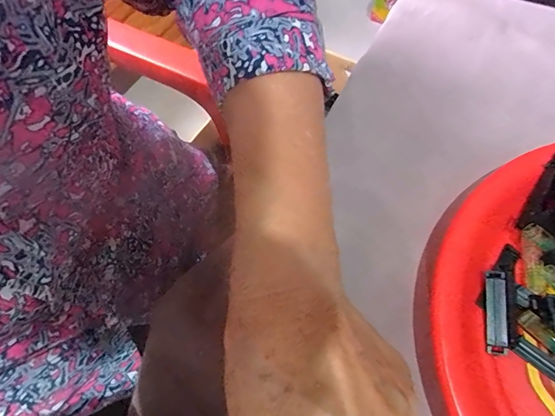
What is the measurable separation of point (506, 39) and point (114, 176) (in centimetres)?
34.0

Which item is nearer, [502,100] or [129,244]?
[129,244]

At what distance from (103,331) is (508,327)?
0.26 metres

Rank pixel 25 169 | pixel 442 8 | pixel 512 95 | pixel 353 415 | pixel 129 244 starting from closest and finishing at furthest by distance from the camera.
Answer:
pixel 353 415, pixel 25 169, pixel 129 244, pixel 512 95, pixel 442 8

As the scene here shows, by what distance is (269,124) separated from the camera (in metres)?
0.17

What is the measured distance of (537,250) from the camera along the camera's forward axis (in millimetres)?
220

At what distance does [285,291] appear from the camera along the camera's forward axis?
14.9 centimetres

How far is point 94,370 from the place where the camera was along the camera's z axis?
27.5 centimetres

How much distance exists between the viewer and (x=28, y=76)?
15.7 centimetres

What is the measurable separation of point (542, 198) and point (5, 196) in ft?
0.95

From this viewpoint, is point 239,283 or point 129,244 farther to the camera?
point 129,244

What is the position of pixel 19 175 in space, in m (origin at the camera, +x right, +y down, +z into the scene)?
(-0.120, -0.015, 0.172)

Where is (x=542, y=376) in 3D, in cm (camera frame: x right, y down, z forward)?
(14.4, 9.2, 20.1)

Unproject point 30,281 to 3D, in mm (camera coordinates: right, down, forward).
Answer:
(-123, 36, 184)

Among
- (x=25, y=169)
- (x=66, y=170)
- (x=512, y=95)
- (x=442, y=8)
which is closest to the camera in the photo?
(x=25, y=169)

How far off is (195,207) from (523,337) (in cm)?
26.8

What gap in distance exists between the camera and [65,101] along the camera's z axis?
0.18m

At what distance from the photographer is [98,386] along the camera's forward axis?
0.29m

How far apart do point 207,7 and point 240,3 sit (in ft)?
0.08

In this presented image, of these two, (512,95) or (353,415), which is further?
(512,95)

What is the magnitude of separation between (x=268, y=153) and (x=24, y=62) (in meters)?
0.11

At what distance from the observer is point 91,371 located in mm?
271

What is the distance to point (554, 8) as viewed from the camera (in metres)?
0.33
